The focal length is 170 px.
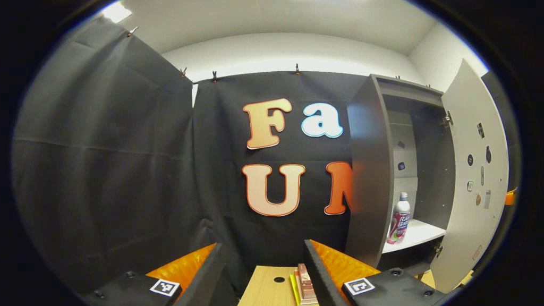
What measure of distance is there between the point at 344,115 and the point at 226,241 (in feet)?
3.659

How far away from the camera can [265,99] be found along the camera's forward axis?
992mm

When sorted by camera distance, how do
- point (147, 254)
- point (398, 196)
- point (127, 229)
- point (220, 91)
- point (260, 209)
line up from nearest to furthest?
1. point (127, 229)
2. point (147, 254)
3. point (398, 196)
4. point (260, 209)
5. point (220, 91)

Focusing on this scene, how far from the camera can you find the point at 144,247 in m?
0.417

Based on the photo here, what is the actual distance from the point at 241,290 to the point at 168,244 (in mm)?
809

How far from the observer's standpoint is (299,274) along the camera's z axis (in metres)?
0.565

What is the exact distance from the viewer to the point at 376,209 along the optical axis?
0.449 m

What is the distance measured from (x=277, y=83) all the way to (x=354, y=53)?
93.2 centimetres

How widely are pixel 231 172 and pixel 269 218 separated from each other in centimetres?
36.9

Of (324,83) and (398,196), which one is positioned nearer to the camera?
(398,196)

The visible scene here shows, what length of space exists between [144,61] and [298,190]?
104.5 cm

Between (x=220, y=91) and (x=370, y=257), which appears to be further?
(x=220, y=91)

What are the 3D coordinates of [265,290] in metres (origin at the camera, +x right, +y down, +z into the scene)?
(-0.016, 0.702, 0.525)

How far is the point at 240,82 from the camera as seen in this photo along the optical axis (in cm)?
103.8

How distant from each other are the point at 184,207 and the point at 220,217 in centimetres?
24.2

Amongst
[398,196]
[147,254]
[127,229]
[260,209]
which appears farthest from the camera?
[260,209]

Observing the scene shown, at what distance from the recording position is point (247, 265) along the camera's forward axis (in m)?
0.867

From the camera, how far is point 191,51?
1.321m

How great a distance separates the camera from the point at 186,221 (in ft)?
2.509

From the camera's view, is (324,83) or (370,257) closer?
(370,257)

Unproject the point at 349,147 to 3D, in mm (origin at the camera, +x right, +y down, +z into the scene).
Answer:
(418, -41, 847)

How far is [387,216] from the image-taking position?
0.377 metres

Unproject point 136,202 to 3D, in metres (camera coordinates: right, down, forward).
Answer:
(-0.503, 0.194, 0.456)
